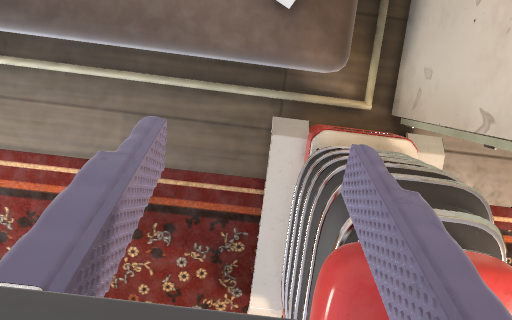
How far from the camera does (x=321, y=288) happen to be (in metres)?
0.70

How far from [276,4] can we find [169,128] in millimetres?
498

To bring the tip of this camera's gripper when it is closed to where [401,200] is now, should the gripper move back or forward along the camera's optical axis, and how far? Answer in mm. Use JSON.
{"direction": "back", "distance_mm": 54}

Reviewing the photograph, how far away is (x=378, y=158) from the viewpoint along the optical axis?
19.1 cm

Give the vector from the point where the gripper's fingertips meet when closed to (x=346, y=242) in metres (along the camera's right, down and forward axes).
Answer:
(0.159, 0.147, 0.615)

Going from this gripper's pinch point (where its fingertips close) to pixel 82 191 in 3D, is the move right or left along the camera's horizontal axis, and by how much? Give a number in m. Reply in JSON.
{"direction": "left", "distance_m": 0.049}

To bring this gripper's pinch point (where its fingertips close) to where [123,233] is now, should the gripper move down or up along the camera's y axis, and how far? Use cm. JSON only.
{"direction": "down", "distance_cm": 2.4}

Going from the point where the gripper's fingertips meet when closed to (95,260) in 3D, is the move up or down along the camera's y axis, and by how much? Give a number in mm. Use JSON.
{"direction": "down", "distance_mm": 26}

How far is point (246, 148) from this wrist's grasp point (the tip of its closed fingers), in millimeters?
1262

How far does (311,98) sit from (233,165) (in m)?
0.32

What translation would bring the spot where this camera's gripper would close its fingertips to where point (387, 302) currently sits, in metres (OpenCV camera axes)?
(0.039, 0.044, -0.069)

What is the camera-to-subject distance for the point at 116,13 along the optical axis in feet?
4.00

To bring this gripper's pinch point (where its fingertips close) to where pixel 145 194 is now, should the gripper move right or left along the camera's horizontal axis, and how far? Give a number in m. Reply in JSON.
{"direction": "left", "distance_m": 0.040}

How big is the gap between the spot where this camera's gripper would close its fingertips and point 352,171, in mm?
42

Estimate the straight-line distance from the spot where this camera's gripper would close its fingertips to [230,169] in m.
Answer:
1.27

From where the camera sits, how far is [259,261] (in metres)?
1.36

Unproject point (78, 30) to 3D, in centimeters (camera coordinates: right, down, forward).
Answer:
(-46.7, -34.1, 123.2)

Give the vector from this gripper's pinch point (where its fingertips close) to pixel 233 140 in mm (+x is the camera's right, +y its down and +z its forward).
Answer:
(-71, -59, 1256)

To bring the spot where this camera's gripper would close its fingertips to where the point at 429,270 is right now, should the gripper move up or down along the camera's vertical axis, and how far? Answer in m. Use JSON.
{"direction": "down", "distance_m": 0.030}

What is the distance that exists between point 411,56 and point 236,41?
51.7 centimetres
